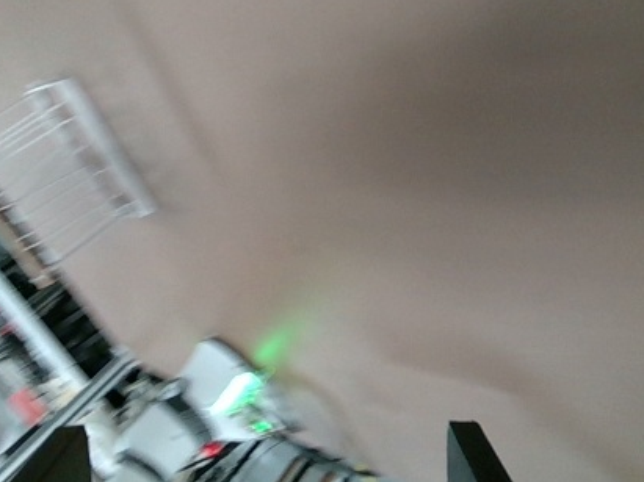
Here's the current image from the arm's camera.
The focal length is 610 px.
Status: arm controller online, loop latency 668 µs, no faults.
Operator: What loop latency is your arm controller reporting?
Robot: 668 µs
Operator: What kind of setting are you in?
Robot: You are indoors, facing a plain pale wall with cluttered equipment along the lower left.
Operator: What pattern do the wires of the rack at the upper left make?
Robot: Thin parallel lines
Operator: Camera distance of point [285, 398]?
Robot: about 1097 mm
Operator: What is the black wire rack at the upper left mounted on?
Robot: The wire rack is actually white, and it is against a plain pale wall.
